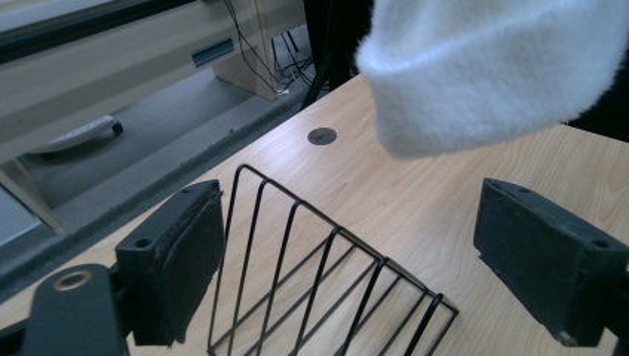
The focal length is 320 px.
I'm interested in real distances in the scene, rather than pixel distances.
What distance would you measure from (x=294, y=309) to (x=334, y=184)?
0.610ft

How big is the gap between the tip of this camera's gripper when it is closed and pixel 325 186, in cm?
34.6

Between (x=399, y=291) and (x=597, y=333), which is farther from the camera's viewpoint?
(x=399, y=291)

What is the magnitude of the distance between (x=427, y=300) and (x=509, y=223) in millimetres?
278

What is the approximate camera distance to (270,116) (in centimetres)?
170.8

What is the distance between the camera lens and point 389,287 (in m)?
0.339

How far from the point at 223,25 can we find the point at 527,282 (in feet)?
5.235

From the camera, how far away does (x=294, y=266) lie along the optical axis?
1.215ft

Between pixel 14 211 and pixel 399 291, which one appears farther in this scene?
pixel 14 211

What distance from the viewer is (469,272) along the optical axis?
0.345 meters

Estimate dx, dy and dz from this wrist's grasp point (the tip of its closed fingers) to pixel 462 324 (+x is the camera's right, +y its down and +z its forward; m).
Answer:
(0.132, 0.133, 0.194)

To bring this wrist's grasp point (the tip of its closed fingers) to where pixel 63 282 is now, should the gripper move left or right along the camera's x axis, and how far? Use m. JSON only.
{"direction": "left", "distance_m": 0.055}

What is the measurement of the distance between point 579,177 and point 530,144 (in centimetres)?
8.1

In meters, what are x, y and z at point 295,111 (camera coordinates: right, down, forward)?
(-0.101, -0.353, 1.716)

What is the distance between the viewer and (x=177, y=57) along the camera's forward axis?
133.2cm

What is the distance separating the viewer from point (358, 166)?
48.2cm

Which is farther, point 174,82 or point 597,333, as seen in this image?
point 174,82

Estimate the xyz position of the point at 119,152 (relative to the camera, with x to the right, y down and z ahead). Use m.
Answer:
(-0.972, -0.131, 1.592)

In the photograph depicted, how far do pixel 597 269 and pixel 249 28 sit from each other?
5.537ft

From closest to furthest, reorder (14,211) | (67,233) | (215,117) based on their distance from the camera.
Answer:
(14,211) < (67,233) < (215,117)

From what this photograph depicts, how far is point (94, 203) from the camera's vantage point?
4.417 ft

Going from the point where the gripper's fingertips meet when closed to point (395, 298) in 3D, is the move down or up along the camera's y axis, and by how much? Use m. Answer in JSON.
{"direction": "down", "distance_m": 0.117}

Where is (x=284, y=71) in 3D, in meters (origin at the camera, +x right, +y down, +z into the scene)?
(-0.177, -0.610, 1.845)

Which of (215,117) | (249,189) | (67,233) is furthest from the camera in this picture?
(215,117)

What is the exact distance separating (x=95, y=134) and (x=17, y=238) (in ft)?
2.051

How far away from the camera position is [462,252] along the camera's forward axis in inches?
14.25

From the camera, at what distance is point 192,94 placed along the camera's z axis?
6.403 feet
